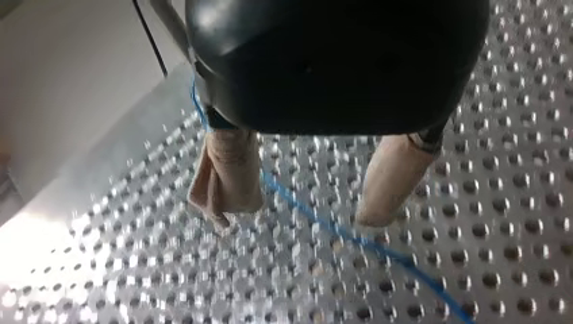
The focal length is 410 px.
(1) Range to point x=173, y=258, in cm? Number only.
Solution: 29.3
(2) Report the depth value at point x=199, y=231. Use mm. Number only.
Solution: 296
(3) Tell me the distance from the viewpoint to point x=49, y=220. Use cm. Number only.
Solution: 34.3
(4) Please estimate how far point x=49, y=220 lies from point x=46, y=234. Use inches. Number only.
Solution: 0.5
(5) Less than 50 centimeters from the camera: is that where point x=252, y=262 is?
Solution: Yes.
